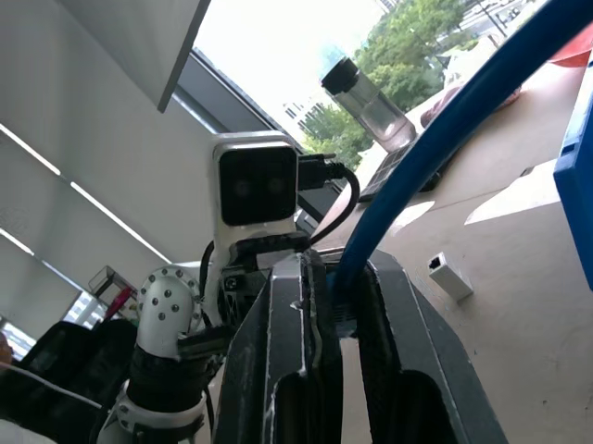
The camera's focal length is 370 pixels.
Prompt: I need to know: is the surface at (239, 278) nearer the camera than the surface at (514, 167) is?
Response: yes

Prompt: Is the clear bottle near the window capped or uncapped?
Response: The bottle is capped with a black lid.

Prompt: Tell me how far into the scene the coupler at pixel (451, 276) sits, measured from the camera.
Response: About 0.300 m.

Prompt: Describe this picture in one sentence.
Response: A robot's dark gripper holds a blue cable above a table with a small white block-shaped part on it, while another robot arm and a bright window are visible behind.

Prompt: In terms of distance from the camera, by what margin does the surface at (540, 347) exceed the surface at (442, 347)?
Response: The surface at (540, 347) is farther by 0.153 m.

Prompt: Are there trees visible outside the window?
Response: Yes, there are.

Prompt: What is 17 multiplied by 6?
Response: It is 102.

